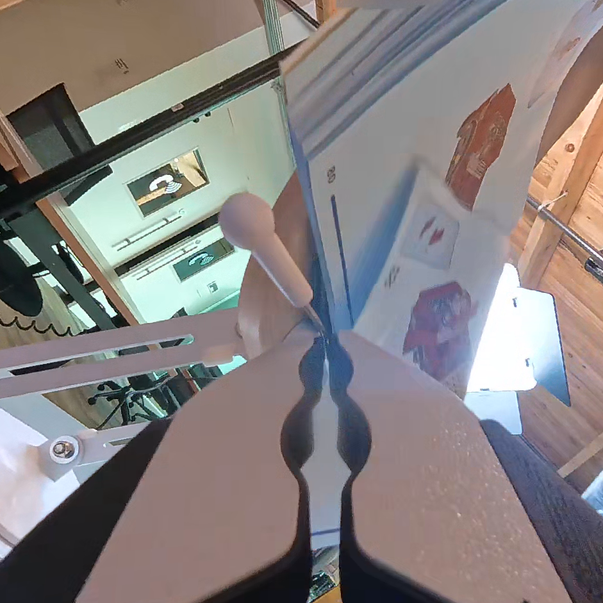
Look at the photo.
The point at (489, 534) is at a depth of 69 mm.
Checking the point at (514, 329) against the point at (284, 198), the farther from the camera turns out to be the point at (514, 329).
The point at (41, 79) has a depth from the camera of 4672 mm.
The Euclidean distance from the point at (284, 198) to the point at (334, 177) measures 20 mm.
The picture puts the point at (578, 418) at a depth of 4459 mm.
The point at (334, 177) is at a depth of 109 mm.
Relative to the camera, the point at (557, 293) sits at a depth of 3945 mm.
